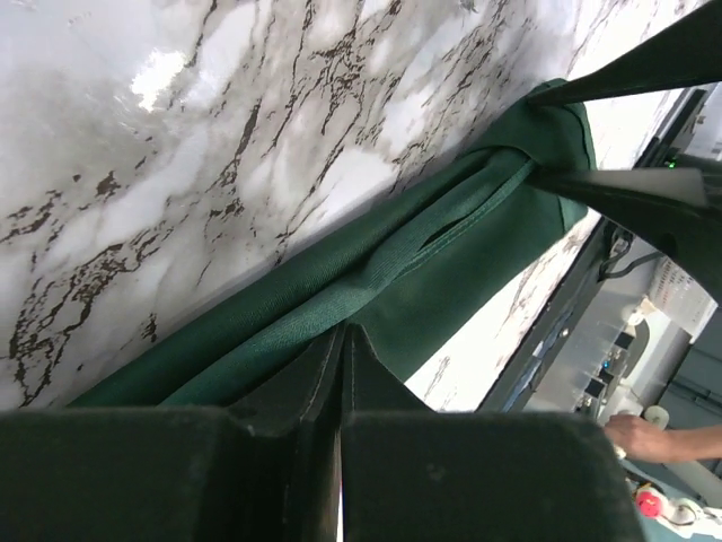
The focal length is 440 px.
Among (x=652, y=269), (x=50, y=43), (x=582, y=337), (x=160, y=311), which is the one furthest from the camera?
(x=652, y=269)

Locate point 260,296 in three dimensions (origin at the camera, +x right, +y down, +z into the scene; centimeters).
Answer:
(-2.8, 0.5, 12.1)

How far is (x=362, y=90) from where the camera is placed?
12.2 centimetres

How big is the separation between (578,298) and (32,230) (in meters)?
0.452

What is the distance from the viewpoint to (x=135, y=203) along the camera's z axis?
9.0cm

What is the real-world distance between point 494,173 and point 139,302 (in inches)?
5.29

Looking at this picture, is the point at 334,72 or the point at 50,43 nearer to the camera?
the point at 50,43

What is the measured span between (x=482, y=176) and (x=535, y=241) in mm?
65

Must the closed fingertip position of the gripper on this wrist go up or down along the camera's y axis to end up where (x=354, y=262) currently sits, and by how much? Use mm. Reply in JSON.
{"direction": "up", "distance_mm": 23}

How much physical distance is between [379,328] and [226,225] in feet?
0.249

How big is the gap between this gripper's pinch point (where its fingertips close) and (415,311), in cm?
3.7

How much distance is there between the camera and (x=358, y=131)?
0.416ft

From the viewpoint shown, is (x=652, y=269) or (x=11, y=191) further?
(x=652, y=269)

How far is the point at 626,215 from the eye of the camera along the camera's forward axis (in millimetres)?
150

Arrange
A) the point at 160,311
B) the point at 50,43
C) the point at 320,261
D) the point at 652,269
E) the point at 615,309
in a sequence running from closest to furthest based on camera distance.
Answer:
the point at 50,43 < the point at 160,311 < the point at 320,261 < the point at 615,309 < the point at 652,269

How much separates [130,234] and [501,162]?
0.138 m

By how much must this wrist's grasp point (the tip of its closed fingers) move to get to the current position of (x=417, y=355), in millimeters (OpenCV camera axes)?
(28, 13, 31)

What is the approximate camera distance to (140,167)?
0.087 metres

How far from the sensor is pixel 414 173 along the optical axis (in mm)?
155

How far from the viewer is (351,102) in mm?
120

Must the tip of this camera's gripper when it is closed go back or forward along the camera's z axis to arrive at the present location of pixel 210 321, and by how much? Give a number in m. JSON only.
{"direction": "back", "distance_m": 0.037}

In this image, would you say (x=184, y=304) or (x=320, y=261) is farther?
(x=320, y=261)

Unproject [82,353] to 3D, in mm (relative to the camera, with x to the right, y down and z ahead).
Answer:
(-61, 17, 95)

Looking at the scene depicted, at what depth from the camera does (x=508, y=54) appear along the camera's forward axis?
0.167 m

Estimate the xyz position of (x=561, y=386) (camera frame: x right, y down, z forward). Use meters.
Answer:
(0.266, 0.149, 0.593)

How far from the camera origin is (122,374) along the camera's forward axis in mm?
101

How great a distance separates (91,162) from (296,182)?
4.9 cm
